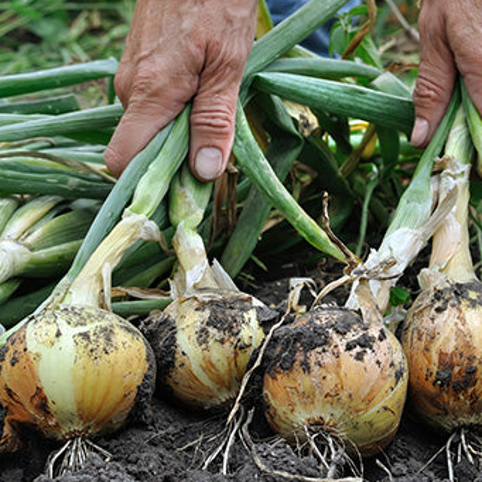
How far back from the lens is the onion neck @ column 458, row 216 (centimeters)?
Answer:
74.5cm
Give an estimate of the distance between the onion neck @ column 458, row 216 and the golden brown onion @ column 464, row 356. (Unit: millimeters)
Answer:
109mm
